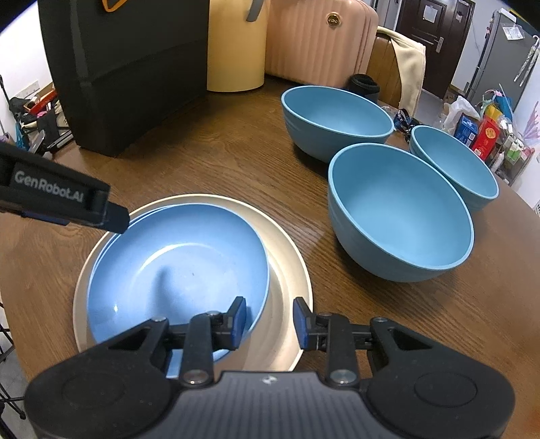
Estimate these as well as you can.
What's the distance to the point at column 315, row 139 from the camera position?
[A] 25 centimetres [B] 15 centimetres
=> [A]
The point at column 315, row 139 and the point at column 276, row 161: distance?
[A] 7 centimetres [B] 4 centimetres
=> [A]
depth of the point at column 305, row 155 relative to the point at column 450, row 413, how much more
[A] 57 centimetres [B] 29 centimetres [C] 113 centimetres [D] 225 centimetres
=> [B]
